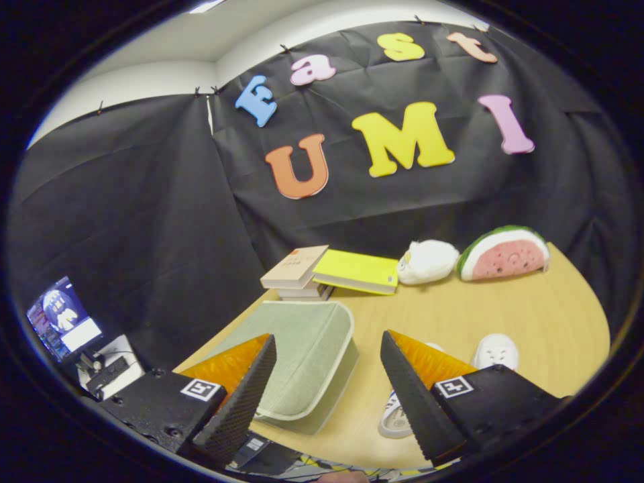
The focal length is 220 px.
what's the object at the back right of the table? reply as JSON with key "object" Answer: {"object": "watermelon slice plush"}
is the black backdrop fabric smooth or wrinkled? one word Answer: Wrinkled
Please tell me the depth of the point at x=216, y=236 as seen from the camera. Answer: about 100.9 cm
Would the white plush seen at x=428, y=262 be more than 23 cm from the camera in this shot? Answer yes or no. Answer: yes
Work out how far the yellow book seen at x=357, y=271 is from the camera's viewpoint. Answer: about 64.9 cm
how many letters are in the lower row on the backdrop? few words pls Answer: three letters
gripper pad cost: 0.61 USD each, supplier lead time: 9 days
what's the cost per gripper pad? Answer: Each gripper pad costs 0.61 USD.
